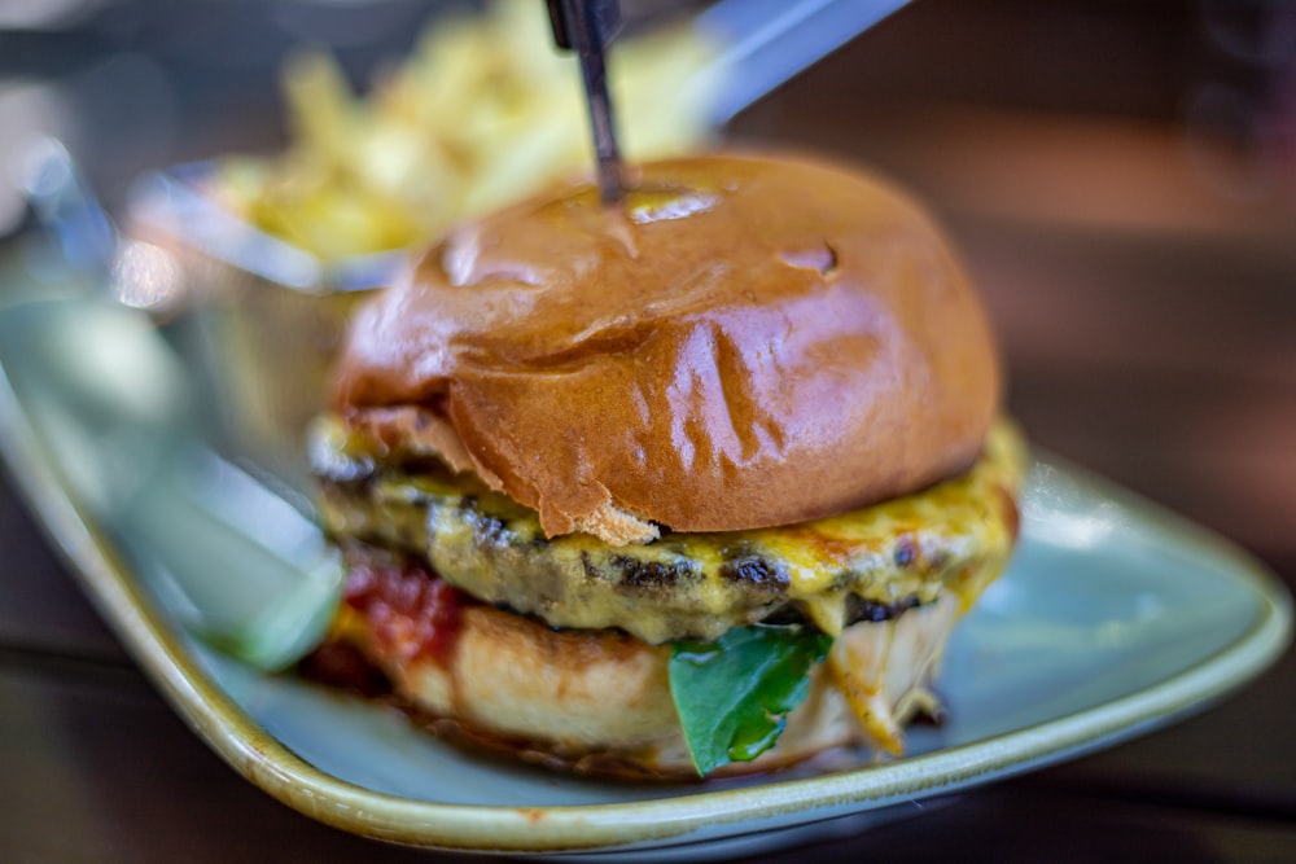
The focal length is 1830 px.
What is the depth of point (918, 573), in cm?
28.7
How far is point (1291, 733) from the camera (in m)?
0.323
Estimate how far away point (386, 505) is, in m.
0.306
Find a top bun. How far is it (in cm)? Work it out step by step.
Location: (688, 352)
Opposite edges: (341, 363), (989, 342)
Size in pixels = √((989 − 341)² + (363 − 342)²) = 648 px
Physical size ≈ 10.2 cm
Depth = focal length × physical size ÷ size in pixels = 1830 × 10.2 ÷ 648 = 28.8 cm
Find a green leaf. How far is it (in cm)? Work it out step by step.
Location: (741, 689)
Opposite edges: (684, 738), (811, 628)
Size in pixels = √((811 − 684)² + (738 − 628)²) = 168 px
Physical size ≈ 2.6 cm
Depth = focal length × physical size ÷ size in pixels = 1830 × 2.6 ÷ 168 = 28.3 cm
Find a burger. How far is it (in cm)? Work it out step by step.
Location: (669, 470)
Opposite edges: (347, 558), (995, 382)
Size in pixels = √((995 − 347)² + (558 − 382)²) = 671 px
Physical size ≈ 10.6 cm
Depth = focal length × physical size ÷ size in pixels = 1830 × 10.6 ÷ 671 = 28.9 cm
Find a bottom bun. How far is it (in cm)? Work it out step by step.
Location: (633, 689)
Opposite edges: (332, 637), (933, 700)
Size in pixels = √((933 − 332)² + (700 − 637)²) = 604 px
Physical size ≈ 9.9 cm
Depth = focal length × physical size ÷ size in pixels = 1830 × 9.9 ÷ 604 = 30.0 cm
